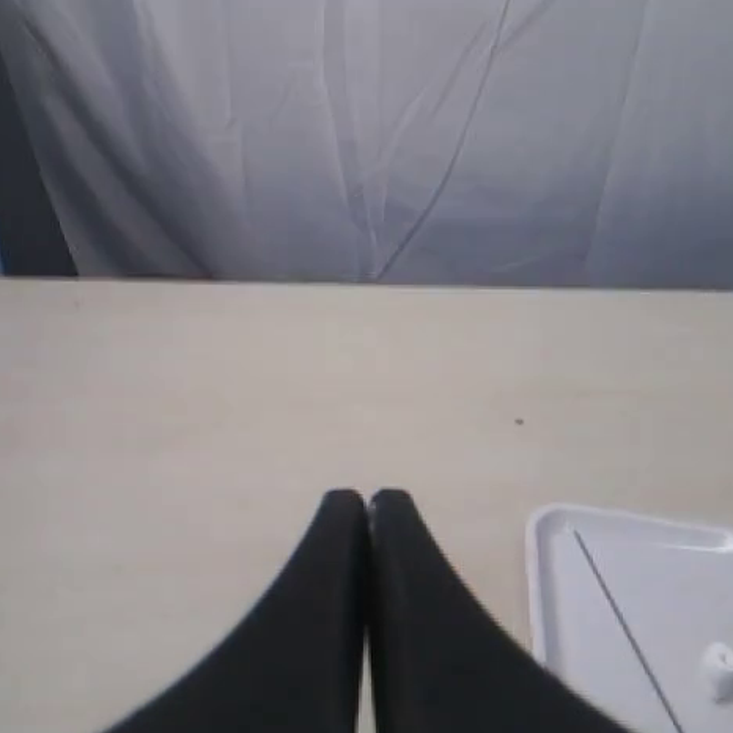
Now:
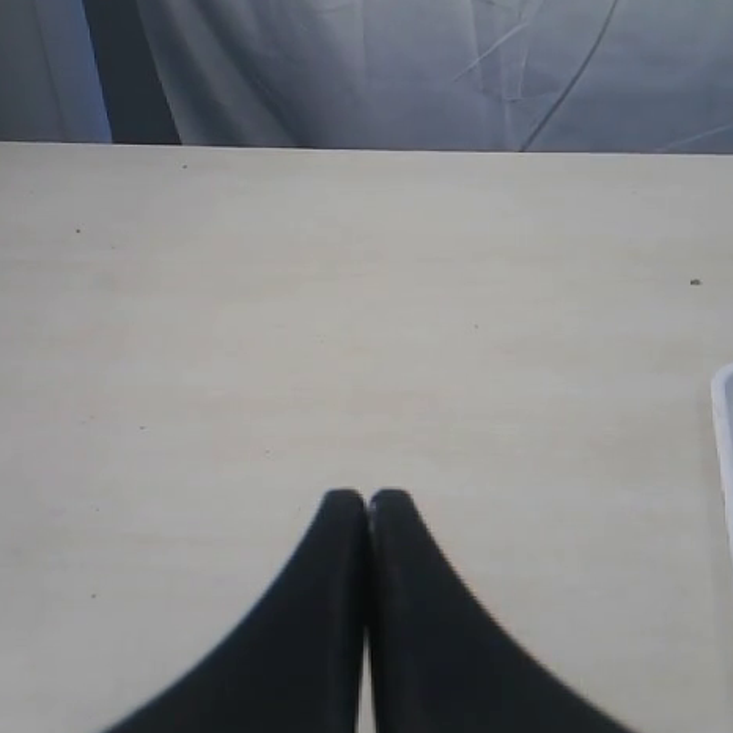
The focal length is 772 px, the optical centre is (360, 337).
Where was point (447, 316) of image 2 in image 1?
[315, 463]
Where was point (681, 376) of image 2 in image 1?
[504, 516]
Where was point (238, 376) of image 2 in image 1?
[128, 535]
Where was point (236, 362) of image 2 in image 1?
[127, 520]
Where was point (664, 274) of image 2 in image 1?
[496, 413]
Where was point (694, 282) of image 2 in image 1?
[517, 420]
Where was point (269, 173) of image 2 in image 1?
[155, 310]
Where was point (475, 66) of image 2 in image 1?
[343, 198]
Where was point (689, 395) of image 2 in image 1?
[509, 534]
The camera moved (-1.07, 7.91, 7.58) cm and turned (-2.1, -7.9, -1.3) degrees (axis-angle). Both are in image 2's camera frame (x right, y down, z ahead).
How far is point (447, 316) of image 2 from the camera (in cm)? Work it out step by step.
In image 1: (315, 463)
Lens distortion: small
Corrected for the turn = (315, 463) rotated by (2.1, 7.9, 1.3) degrees = (419, 434)
Disparity in y = 434 - 316 = 118 px
Pixels from centre = 434 - 337 = 97 px
Depth = (focal length * move down - pixels from centre * move ahead) / disparity = (772 * 7.91 - 97 * 7.58) / 118 = (6106.52 - 735.26) / 118 = 5371.26 / 118 = 45.5 cm
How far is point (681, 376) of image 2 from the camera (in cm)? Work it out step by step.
In image 1: (504, 516)
Lens distortion: small
Corrected for the turn = (504, 516) rotated by (2.1, 7.9, 1.3) degrees = (612, 497)
Disparity in y = 497 - 376 = 121 px
Pixels from centre = 497 - 337 = 160 px
Depth = (focal length * move down - pixels from centre * move ahead) / disparity = (772 * 7.91 - 160 * 7.58) / 121 = (6106.52 - 1212.8) / 121 = 4893.72 / 121 = 40.4 cm
